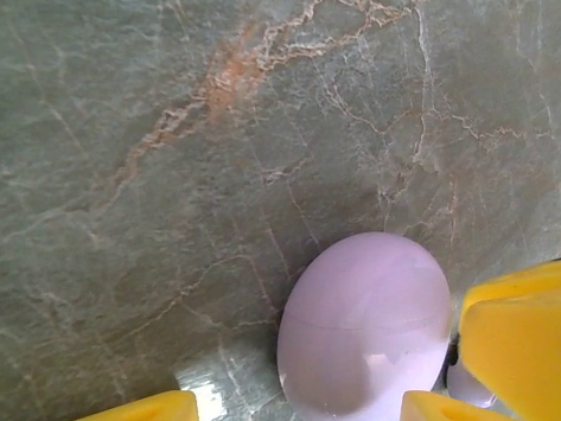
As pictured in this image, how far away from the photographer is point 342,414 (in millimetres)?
95

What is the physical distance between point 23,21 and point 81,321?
1.85 inches

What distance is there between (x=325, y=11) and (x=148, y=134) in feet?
0.163

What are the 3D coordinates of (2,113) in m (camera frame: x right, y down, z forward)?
(-0.040, -0.014, 0.069)

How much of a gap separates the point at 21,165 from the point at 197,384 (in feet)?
0.173

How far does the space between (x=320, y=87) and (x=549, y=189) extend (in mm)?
132

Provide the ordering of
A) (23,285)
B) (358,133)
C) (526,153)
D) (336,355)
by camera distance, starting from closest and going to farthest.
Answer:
(23,285) → (336,355) → (358,133) → (526,153)

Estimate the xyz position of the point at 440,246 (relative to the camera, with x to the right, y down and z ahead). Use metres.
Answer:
(0.050, 0.011, 0.143)

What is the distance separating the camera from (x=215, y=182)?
0.092 meters

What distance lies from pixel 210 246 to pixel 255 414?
4.2 cm

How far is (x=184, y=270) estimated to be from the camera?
89mm

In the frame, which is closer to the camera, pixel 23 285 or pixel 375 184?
pixel 23 285

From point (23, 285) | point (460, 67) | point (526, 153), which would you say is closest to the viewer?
point (23, 285)

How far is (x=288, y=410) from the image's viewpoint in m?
0.111

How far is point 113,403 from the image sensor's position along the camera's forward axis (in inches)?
3.28

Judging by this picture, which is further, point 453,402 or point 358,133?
point 358,133

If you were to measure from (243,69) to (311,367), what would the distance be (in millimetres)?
61

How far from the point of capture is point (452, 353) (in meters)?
0.154

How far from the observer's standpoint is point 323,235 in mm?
111

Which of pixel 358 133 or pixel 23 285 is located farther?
pixel 358 133

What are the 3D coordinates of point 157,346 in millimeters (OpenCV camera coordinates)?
(-23, 26, 87)

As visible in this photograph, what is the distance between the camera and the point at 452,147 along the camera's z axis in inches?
5.54

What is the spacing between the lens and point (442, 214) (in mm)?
142
